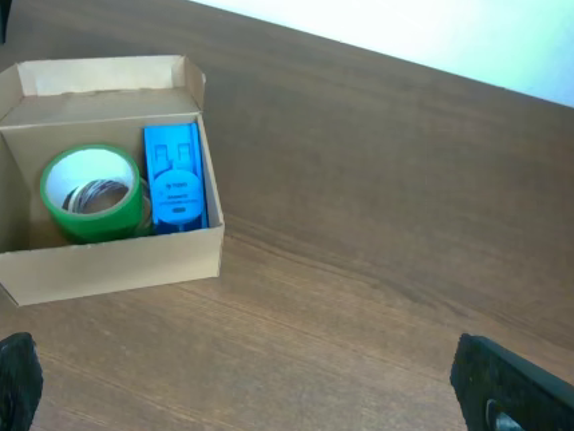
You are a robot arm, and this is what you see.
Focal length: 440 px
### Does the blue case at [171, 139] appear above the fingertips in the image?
yes

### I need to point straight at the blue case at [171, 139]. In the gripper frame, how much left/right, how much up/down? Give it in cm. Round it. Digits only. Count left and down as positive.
[8, 6]

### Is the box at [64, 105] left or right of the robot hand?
left

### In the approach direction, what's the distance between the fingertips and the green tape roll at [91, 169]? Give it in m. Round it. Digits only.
0.35

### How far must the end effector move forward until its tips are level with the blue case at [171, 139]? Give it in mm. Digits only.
346

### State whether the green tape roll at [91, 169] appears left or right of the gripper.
left

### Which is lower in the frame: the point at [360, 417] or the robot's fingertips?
the point at [360, 417]

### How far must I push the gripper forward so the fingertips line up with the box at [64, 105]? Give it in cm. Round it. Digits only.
37

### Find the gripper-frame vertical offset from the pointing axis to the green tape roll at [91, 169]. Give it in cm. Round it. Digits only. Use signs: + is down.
9

